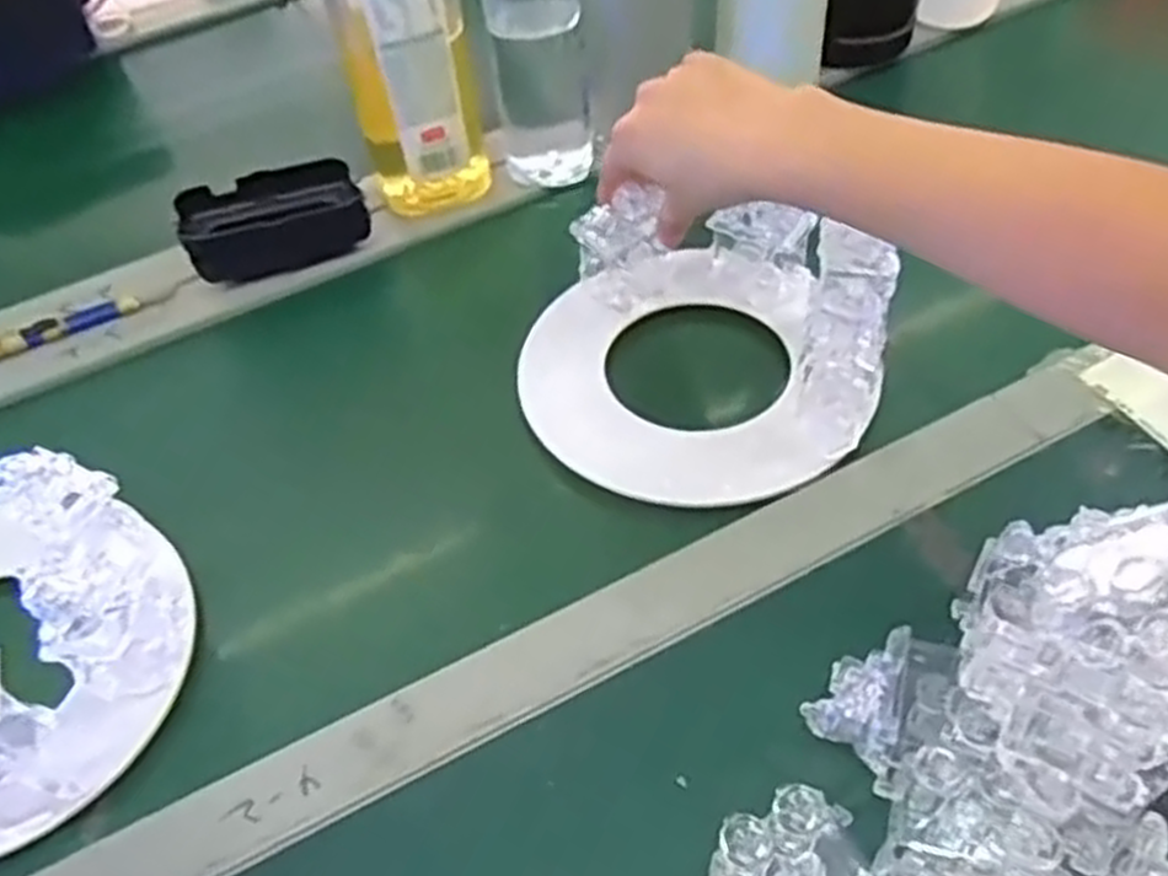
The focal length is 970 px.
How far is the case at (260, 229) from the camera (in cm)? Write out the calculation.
Opposite edges: (180, 245), (365, 199)
Physical span ≈ 11.8 cm
Span in pixels = √((365 − 180)² + (245 − 199)²) = 191 px
Distance from the camera = focal length × physical span / span in pixels = 970 × 11.8 / 191 = 59.9 cm
